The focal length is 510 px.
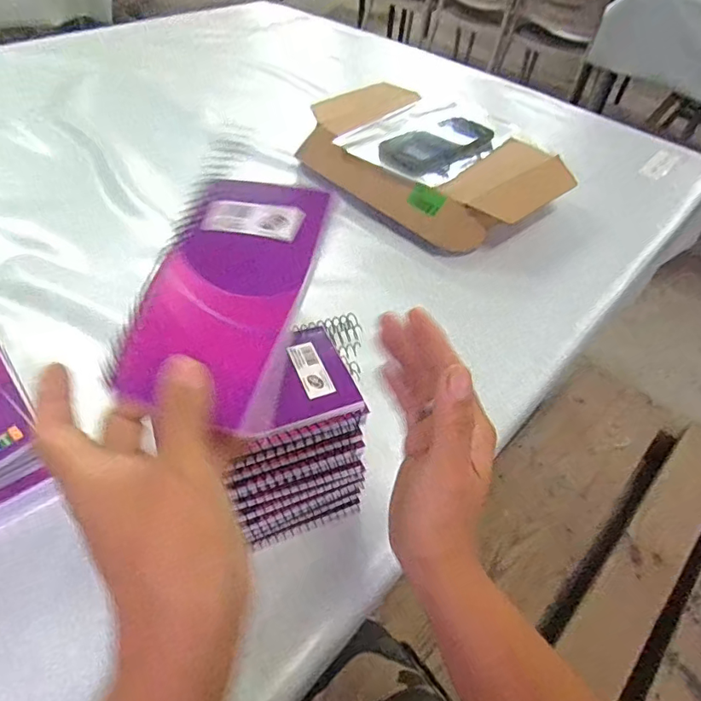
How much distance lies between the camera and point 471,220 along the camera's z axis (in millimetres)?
649

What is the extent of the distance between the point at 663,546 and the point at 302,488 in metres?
1.09

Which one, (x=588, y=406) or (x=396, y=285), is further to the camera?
(x=588, y=406)

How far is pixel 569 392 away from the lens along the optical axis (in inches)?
53.58

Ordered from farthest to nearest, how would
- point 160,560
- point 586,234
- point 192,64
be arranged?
point 192,64 → point 586,234 → point 160,560

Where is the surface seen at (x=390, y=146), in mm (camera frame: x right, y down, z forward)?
(55, -284, 709)

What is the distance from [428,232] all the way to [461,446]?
46.9 cm

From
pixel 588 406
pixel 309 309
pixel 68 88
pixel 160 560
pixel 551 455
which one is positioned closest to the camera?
pixel 160 560

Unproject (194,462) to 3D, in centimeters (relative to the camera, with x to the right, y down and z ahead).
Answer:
(-6.0, 4.3, 19.5)

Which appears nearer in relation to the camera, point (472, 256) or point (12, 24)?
point (472, 256)

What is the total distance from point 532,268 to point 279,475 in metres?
0.49

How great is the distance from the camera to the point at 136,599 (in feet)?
0.59

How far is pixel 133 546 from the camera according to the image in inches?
7.17

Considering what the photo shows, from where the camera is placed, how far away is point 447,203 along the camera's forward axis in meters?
0.64

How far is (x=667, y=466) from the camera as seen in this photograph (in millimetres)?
1237

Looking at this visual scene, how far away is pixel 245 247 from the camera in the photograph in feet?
0.84

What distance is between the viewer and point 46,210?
0.70 meters

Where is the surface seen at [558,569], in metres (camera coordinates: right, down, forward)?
(0.432, 0.455, 1.060)

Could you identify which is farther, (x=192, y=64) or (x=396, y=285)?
(x=192, y=64)

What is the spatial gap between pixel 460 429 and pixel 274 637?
220mm

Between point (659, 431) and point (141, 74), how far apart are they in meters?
1.45

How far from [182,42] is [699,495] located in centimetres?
158.2

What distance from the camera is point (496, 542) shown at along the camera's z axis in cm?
106.6
